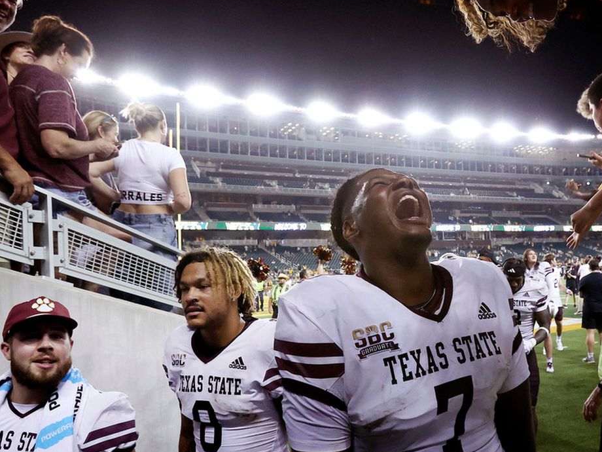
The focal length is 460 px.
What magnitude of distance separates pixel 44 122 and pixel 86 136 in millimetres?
440

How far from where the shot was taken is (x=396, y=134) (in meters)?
51.6

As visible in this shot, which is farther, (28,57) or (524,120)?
(524,120)

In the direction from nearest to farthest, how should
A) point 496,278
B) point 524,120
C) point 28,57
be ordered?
point 496,278
point 28,57
point 524,120

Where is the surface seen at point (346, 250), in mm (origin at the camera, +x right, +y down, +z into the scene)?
(183, 98, 1803)

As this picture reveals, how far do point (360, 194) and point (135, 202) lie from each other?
3.82 meters

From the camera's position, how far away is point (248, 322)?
322 centimetres

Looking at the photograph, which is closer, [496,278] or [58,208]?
[496,278]

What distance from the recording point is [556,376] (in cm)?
844

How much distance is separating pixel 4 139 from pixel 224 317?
6.24 ft

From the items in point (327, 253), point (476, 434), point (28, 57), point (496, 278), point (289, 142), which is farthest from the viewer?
point (289, 142)

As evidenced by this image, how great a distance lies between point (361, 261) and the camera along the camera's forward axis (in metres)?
1.55

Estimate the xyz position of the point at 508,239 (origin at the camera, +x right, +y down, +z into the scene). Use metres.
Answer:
(22.06, 1.41, 46.81)

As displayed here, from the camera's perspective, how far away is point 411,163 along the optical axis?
169 feet

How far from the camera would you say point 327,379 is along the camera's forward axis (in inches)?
49.0

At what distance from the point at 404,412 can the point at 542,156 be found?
61962mm

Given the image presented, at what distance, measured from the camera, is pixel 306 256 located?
41.2m

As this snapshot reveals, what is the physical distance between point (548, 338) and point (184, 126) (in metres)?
43.7

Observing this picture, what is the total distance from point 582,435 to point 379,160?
154 feet

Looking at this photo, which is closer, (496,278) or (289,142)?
(496,278)

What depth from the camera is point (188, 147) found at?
46316 millimetres

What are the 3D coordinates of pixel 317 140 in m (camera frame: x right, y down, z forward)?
(1.95, -9.25, 50.60)

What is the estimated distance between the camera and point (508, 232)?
154 ft
